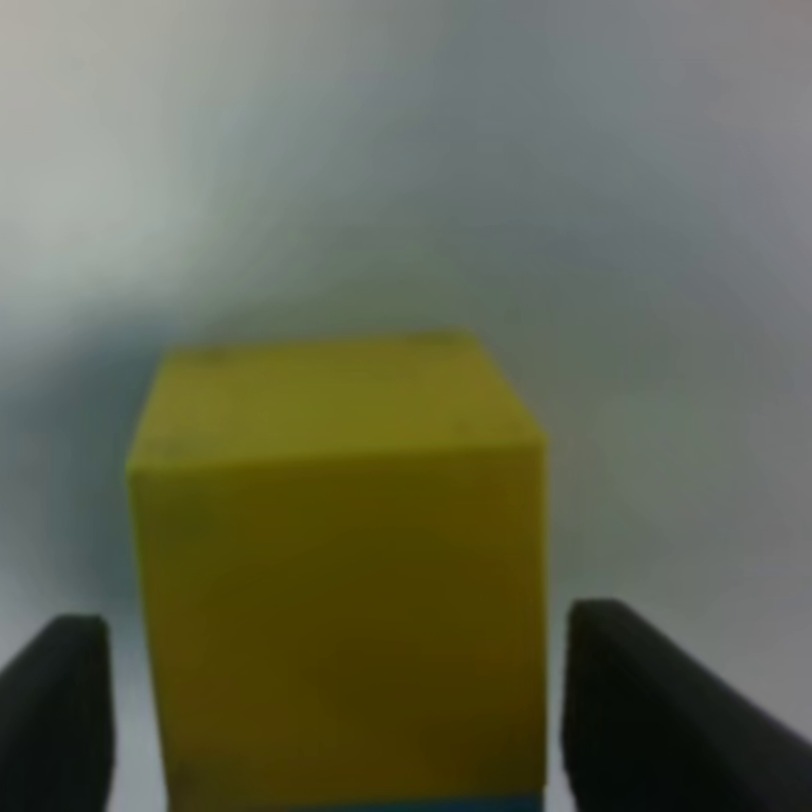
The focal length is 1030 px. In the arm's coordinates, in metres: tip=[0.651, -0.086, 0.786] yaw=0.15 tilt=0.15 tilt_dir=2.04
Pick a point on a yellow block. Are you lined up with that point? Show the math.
Yellow block: pixel (337, 542)
Spot straight below the gripper: (312, 664)
Offset right in the image ≈ 0.002 m
Offset up in the image ≈ 0.022 m
Image right, in the arm's axes = (cos(yaw), sin(yaw)) = (cos(0.15), sin(0.15)) = (0.989, 0.149)
Image up, in the arm's axes = (-sin(yaw), cos(yaw)) = (-0.149, 0.989)
Move = offset right · image right + offset up · image up = 0.002 · (0.989, 0.149) + 0.022 · (-0.149, 0.989) = (-0.001, 0.022) m
Goal = tip + move = (0.651, -0.086) + (-0.001, 0.022) = (0.650, -0.064) m
Length of the move = √((-0.001)² + 0.022²) = 0.022 m
Lined up (within 0.02 m)? 0.022 ≥ 0.02, so no
